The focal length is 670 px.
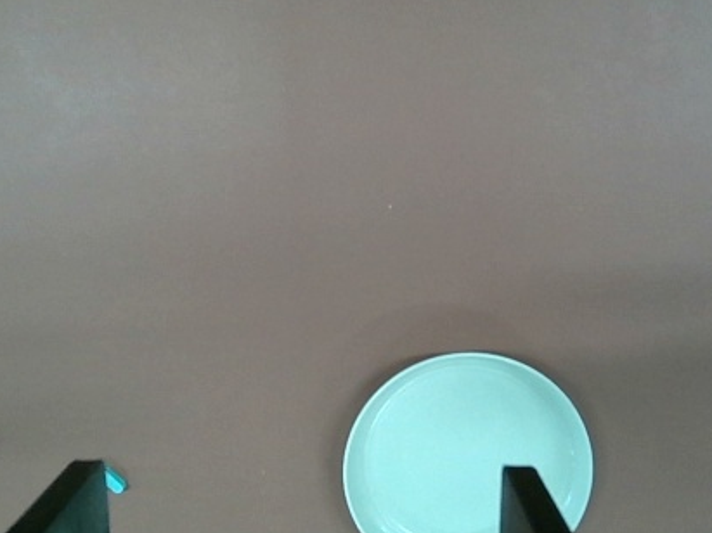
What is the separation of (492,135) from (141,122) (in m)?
0.276

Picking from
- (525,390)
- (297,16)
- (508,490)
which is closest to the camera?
(508,490)

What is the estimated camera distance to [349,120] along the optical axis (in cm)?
51.9

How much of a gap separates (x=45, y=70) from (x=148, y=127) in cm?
9.2

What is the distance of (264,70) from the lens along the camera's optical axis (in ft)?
1.685

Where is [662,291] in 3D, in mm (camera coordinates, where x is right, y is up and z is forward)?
(245, -20, 536)

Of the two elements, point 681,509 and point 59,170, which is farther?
point 681,509

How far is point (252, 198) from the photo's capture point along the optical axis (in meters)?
0.531

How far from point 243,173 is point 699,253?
0.367 metres

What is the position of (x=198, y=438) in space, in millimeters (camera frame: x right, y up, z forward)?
(-132, -144, 566)

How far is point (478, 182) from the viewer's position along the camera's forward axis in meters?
0.525

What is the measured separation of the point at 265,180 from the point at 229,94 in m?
0.073

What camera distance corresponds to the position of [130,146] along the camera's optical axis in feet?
1.724

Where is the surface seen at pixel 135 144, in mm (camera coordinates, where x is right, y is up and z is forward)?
(-174, 97, 525)

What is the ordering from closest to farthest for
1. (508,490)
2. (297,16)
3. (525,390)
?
(508,490) → (297,16) → (525,390)

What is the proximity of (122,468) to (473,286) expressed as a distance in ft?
1.090

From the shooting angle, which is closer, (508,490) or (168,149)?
(508,490)

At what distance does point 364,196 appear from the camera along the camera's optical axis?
0.529 meters

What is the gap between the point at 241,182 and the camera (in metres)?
0.529

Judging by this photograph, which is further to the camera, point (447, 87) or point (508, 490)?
point (447, 87)

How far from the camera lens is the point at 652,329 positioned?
1.777ft

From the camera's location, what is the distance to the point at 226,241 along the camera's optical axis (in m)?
0.537

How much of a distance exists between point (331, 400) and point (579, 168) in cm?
27.3
